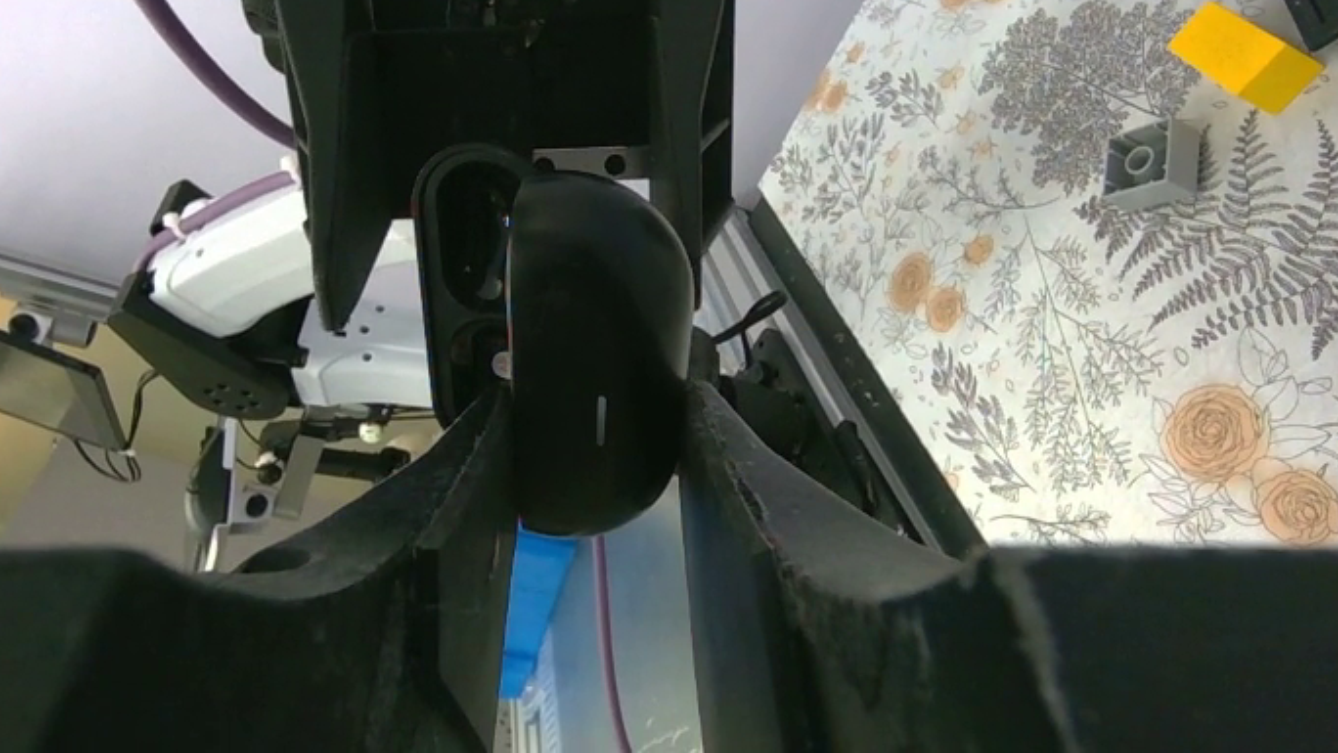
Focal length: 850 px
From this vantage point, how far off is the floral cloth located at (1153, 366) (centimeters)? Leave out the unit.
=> 36.5
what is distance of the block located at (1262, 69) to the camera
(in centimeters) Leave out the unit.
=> 33.4
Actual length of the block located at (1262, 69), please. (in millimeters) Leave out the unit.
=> 54
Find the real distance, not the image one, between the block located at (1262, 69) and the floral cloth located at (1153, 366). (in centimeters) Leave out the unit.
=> 12.8
